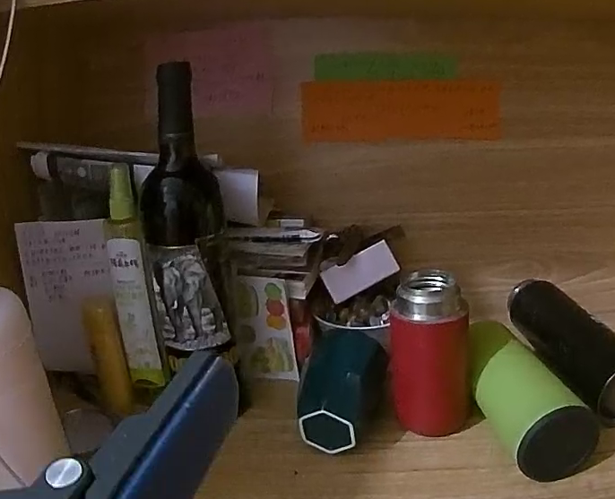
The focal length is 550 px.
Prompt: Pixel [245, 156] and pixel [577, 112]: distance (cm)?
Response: Somewhere around 37.0 cm.

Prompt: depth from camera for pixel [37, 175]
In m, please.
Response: Maybe 0.483 m.

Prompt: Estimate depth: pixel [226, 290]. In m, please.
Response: Estimated at 0.455 m.

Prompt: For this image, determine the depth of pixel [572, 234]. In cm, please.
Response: About 57.5 cm.

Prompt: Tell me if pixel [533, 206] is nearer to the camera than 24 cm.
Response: No.

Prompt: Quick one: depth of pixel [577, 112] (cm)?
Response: Close to 53.1 cm.

